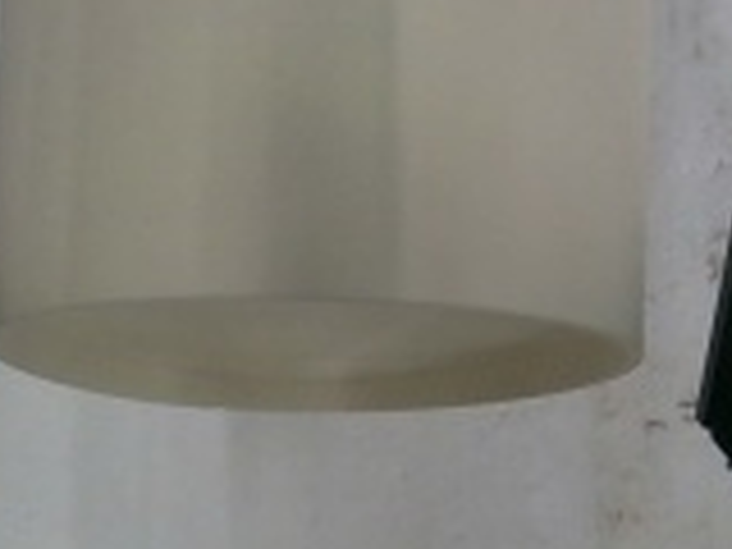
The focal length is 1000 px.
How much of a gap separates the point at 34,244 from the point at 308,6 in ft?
0.098

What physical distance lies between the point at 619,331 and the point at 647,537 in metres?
0.124

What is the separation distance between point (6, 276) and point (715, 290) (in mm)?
156

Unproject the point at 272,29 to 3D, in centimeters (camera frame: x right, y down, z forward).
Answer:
(-0.7, -1.8, 7.4)

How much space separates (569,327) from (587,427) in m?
0.120

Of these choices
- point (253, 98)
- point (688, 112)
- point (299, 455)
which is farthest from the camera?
point (688, 112)

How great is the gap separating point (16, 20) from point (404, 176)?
3.9 centimetres

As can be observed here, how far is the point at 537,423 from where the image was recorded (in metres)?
0.195

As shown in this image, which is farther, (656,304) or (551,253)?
(656,304)

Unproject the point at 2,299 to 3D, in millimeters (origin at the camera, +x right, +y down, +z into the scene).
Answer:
(-32, 2, 85)

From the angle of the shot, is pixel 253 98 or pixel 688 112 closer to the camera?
pixel 253 98

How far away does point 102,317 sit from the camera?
82 millimetres

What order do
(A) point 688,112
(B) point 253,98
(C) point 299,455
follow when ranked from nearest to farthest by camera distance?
(B) point 253,98
(C) point 299,455
(A) point 688,112

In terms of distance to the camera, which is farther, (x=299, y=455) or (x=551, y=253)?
(x=299, y=455)

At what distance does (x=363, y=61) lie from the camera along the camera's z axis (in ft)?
0.245

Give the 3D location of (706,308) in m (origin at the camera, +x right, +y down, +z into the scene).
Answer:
(0.066, 0.007, 0.204)

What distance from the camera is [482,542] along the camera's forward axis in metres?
0.191

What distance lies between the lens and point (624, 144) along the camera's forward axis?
0.289ft

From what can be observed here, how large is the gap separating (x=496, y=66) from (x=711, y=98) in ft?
0.470

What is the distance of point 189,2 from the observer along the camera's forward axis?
0.247 ft

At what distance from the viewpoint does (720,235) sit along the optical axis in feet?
0.676

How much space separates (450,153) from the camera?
0.249ft

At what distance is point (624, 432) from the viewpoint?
199 millimetres
